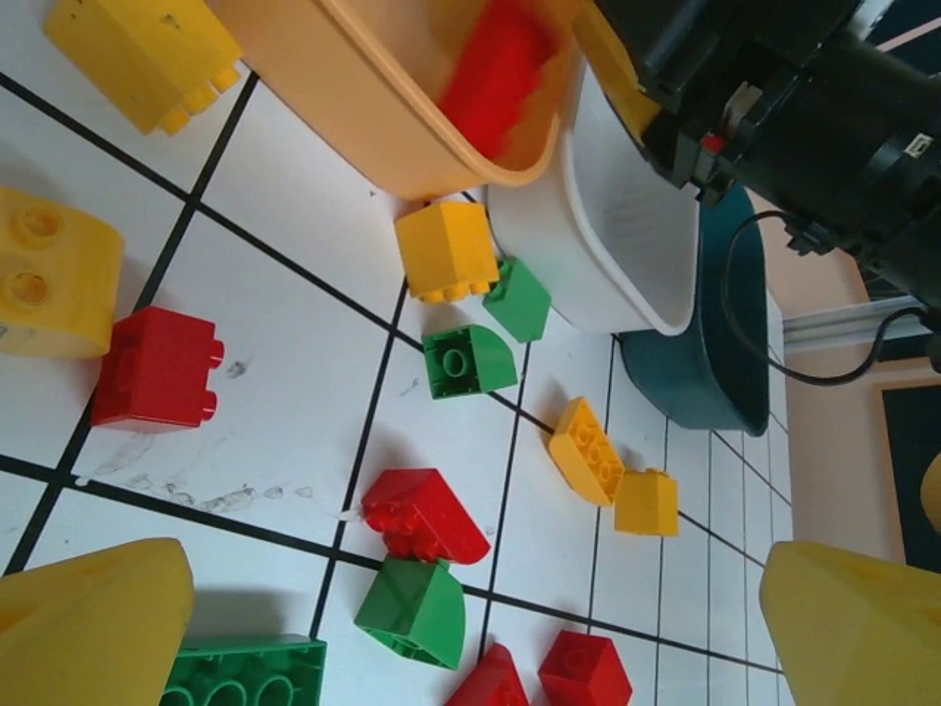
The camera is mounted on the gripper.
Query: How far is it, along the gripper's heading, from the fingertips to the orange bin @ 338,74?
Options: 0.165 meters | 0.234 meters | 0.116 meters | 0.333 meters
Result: 0.165 meters
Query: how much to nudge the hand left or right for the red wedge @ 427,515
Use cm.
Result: 1.8 centimeters left
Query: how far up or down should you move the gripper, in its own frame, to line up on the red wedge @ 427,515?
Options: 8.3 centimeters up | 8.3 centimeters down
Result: 8.3 centimeters down
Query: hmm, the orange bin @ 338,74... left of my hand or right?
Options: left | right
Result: left
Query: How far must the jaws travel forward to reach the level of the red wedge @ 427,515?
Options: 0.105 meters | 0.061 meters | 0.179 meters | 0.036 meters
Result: 0.105 meters
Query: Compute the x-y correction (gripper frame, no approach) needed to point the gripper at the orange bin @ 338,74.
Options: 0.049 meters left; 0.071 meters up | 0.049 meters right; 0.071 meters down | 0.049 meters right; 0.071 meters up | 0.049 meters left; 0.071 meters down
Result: 0.049 meters left; 0.071 meters up
